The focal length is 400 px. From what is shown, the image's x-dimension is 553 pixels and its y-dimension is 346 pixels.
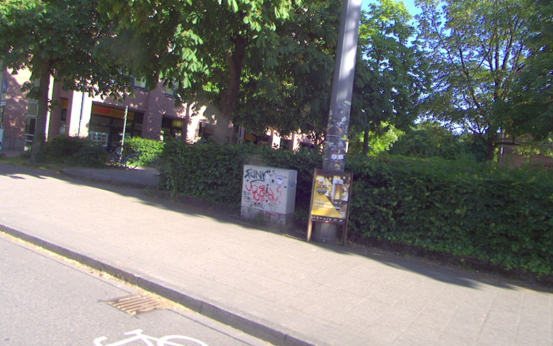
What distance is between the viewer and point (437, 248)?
21.2 feet

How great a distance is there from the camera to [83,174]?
13595 mm

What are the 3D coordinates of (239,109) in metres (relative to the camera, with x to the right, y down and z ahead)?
(-1.25, -2.08, 13.72)

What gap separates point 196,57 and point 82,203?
3851mm

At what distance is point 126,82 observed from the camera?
17981 millimetres

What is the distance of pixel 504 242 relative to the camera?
620 cm

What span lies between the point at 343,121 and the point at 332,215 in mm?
1593

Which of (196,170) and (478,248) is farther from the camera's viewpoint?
(196,170)

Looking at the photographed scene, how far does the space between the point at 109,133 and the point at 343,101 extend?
29.3m

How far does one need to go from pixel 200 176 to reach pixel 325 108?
11.7 ft

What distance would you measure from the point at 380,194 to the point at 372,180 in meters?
0.35

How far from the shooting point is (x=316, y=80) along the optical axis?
10001mm

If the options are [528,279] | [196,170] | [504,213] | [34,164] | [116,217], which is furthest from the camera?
[34,164]

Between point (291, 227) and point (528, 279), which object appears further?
point (291, 227)

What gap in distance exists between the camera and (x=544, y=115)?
46.2 feet

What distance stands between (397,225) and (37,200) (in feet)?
24.3

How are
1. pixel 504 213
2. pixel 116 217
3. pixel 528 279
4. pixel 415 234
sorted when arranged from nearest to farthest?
pixel 528 279 < pixel 504 213 < pixel 415 234 < pixel 116 217

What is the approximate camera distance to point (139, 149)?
928 inches

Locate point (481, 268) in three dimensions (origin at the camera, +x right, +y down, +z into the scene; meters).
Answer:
(3.20, 1.44, 6.04)

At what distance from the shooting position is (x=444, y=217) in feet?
22.1

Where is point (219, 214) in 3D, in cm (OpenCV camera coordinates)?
(-126, 88, 901)

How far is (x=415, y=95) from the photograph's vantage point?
816 inches
